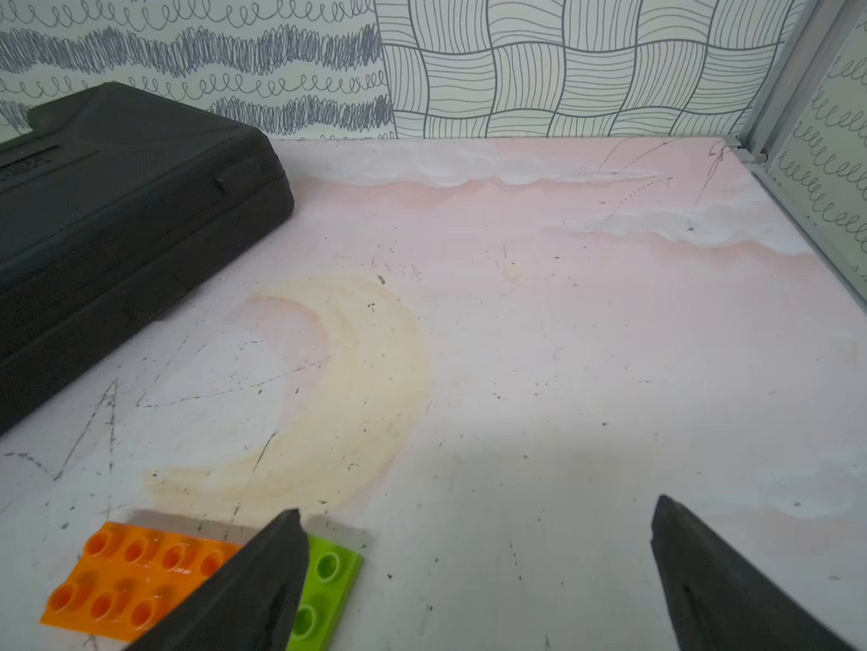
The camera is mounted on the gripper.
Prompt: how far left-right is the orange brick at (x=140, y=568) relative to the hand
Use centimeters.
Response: 13.0 to the left

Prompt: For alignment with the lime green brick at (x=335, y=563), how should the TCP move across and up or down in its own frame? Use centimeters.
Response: 5.5 to the left, 5.4 down

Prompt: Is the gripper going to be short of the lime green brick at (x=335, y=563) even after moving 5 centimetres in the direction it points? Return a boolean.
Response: False

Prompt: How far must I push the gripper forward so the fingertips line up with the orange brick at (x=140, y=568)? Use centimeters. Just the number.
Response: 2.1

